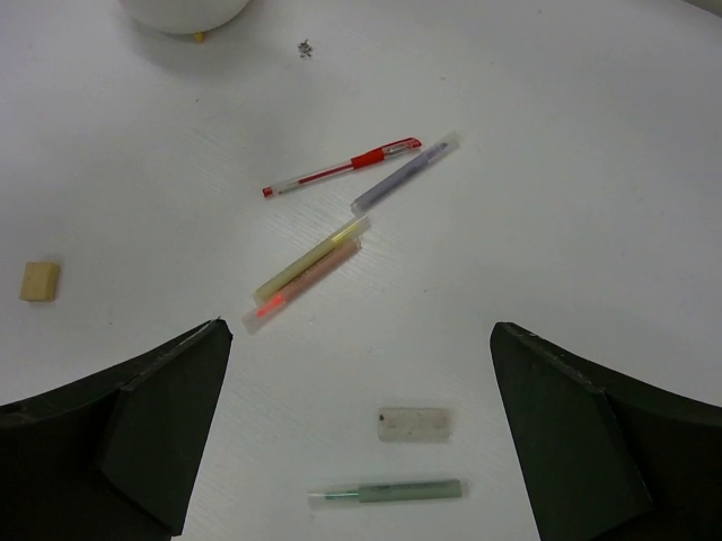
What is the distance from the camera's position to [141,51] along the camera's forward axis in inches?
17.40

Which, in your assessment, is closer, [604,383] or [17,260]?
[604,383]

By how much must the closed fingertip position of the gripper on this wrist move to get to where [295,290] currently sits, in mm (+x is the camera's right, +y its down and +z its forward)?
(-51, -3, 220)

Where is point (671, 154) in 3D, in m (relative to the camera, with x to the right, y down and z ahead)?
(0.288, -0.104, 0.402)

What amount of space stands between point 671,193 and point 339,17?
358mm

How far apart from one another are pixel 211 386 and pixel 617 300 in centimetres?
34.9

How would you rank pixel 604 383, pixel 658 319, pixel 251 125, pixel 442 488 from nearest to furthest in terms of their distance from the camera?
pixel 604 383
pixel 442 488
pixel 658 319
pixel 251 125

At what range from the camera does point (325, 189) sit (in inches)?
15.65

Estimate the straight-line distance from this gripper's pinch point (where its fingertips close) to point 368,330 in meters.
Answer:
0.217

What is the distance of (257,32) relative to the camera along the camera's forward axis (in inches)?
17.58

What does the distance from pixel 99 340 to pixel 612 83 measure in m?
0.520

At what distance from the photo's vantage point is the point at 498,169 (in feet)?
1.314

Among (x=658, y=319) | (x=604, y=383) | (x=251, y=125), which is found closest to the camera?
(x=604, y=383)

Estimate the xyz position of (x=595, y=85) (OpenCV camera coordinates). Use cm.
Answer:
(22.9, -17.7, 42.3)

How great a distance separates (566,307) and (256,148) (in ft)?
1.003

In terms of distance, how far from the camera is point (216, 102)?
16.72 inches

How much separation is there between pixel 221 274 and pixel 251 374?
8.9cm

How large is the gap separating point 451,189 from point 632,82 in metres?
0.213

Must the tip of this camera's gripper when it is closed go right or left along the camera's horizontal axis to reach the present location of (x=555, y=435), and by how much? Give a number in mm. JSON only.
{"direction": "right", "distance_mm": 45}

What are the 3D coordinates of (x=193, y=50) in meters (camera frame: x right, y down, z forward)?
(-0.164, -0.219, 0.441)

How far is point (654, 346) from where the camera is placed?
0.356 metres

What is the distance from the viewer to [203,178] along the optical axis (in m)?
0.403

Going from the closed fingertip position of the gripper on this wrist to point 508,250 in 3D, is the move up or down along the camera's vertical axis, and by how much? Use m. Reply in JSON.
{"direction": "up", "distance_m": 0.036}

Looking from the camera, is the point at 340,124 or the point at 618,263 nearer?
the point at 618,263

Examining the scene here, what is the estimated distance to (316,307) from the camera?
36.9 centimetres

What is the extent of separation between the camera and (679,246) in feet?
1.242

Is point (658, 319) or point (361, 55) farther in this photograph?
point (361, 55)
